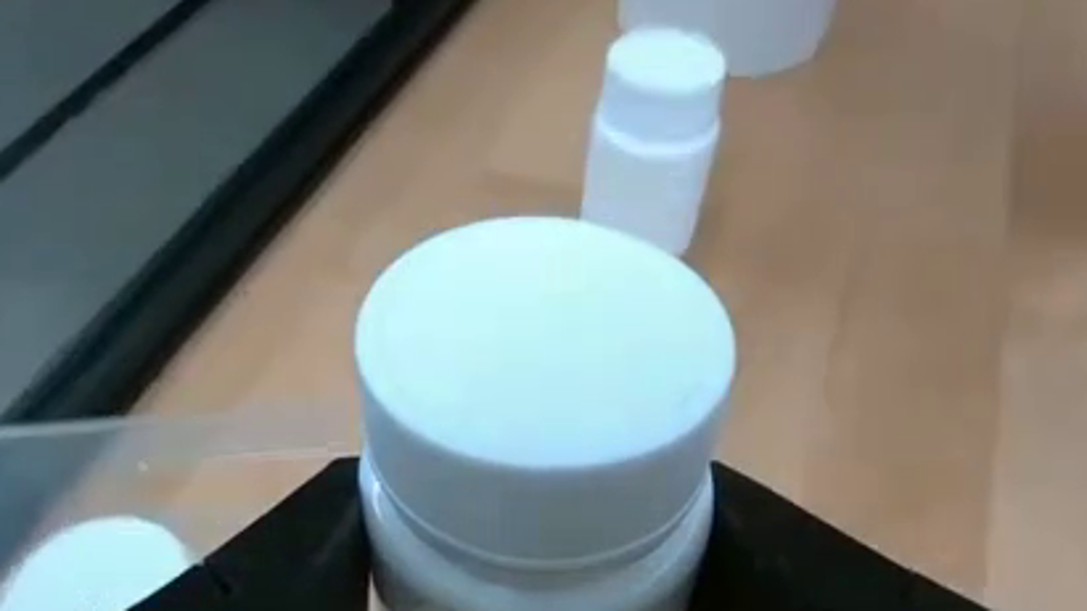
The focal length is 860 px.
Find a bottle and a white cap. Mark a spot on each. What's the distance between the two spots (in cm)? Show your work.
Bottle: at (662, 88), depth ~ 24.8 cm
White cap: at (546, 339), depth ~ 7.9 cm
Offset in the image plane ~ 9.5 cm
Depth offset = 24.8 - 7.9 = 16.9 cm
Distance = sqrt(offset in the image plane**2 + depth offset**2) = sqrt(9.5**2 + 16.9**2) = 19.4 cm
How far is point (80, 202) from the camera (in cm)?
159.3
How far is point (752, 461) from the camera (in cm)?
24.3
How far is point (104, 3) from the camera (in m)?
2.077
